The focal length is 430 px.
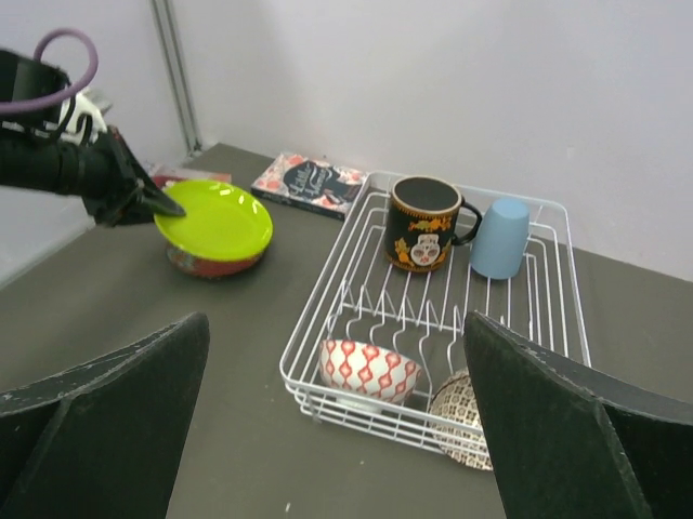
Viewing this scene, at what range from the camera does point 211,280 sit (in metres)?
0.656

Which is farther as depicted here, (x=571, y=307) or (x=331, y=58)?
(x=331, y=58)

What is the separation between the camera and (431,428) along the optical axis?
436mm

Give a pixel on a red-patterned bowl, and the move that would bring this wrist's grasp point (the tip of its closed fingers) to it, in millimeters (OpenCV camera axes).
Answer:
(368, 369), offset (25, 83, 264)

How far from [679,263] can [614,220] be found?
0.126m

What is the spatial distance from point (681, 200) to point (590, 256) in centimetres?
15.2

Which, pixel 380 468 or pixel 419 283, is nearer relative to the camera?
pixel 380 468

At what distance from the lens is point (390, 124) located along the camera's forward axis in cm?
76.2

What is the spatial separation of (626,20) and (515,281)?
0.374 meters

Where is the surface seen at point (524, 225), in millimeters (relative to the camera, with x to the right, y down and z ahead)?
(250, -53, 594)

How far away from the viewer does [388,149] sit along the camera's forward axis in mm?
795

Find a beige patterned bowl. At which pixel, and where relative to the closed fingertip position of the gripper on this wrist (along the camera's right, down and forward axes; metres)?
(460, 406), offset (0.113, 0.116, 0.254)

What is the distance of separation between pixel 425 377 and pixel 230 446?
24.7 cm

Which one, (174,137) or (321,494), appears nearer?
(321,494)

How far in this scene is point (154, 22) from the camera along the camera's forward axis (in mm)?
800

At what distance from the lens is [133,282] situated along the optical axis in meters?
0.646

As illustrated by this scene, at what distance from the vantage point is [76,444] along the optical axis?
2.91 inches

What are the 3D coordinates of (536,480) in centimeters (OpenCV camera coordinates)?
(4.2, 4.9, 9.4)

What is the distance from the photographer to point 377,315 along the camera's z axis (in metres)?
0.612
